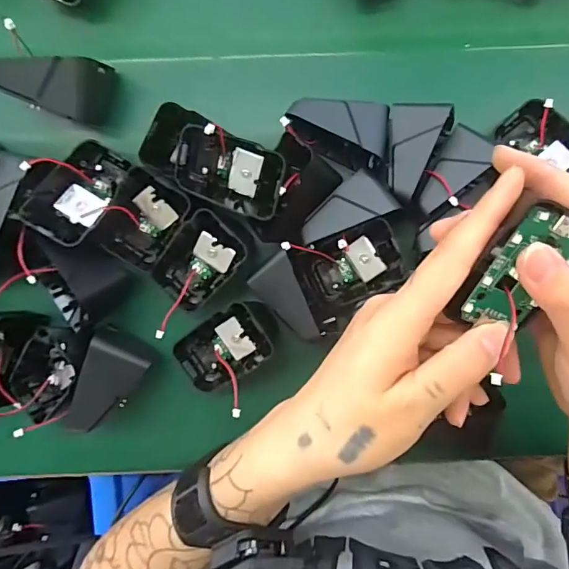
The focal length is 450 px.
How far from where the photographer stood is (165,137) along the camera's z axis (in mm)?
291

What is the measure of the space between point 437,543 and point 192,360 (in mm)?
202

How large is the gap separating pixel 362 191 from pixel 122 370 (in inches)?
7.67

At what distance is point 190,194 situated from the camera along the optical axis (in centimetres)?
29.1

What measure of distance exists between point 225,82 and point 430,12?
0.523ft

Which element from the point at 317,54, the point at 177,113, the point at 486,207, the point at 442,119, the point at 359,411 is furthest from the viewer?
the point at 317,54

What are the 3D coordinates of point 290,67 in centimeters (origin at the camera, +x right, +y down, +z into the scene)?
(0.6, -16.1, 32.4)

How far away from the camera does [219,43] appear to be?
1.076 feet

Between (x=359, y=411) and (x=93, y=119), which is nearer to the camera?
(x=359, y=411)

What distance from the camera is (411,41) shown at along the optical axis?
311 mm

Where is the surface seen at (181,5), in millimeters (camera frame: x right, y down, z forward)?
(-73, -205, 329)

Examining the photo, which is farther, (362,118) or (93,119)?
(93,119)

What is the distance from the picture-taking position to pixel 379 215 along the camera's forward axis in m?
0.271

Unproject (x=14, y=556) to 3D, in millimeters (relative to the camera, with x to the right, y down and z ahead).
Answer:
(-251, 258, 484)

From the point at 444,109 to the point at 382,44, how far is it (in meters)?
0.093

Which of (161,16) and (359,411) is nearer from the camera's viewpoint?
(359,411)

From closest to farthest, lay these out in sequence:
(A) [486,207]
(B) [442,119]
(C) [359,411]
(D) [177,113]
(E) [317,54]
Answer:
(A) [486,207]
(C) [359,411]
(B) [442,119]
(D) [177,113]
(E) [317,54]

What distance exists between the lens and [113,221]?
32.8 cm

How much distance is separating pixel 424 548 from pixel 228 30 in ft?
1.248

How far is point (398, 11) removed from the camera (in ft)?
1.015

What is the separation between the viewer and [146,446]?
13.95 inches

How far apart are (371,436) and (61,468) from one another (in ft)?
0.865

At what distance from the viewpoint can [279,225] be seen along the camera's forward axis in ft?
0.953
